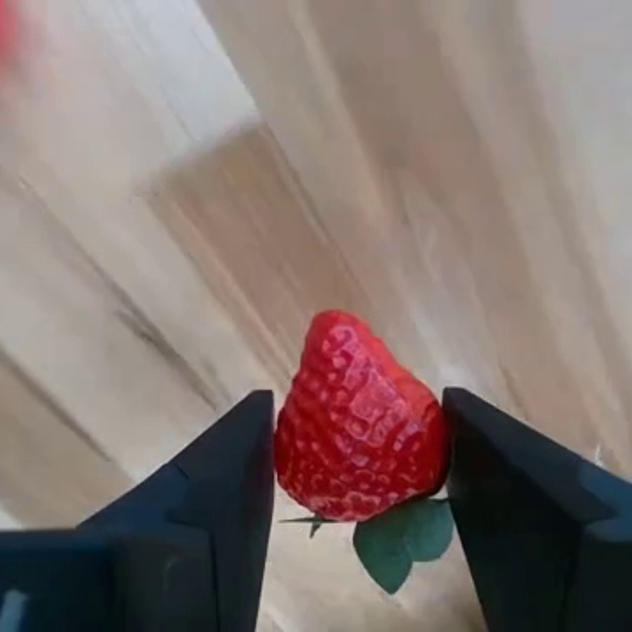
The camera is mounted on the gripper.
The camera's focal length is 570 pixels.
<question>Give me the width of the red strawberry at (x=360, y=439), please. Report lengths in centimeters.</question>
<answer>about 2.8 centimetres</answer>
